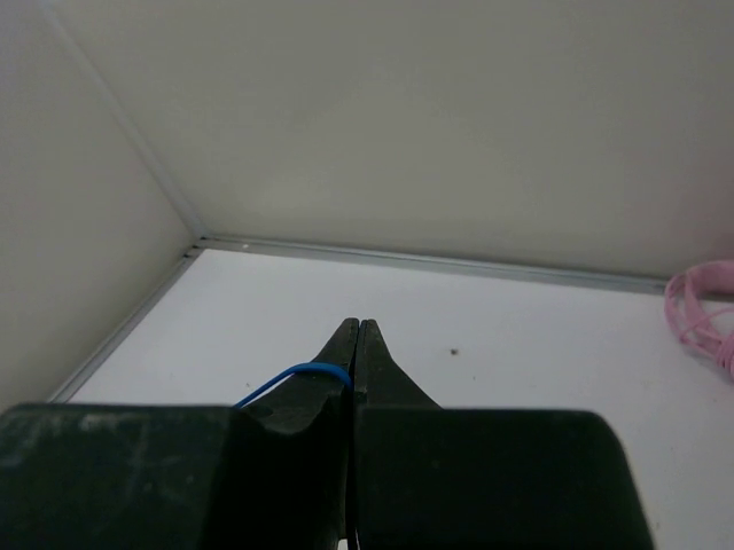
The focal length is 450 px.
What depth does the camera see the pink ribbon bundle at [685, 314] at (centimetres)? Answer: 52.0
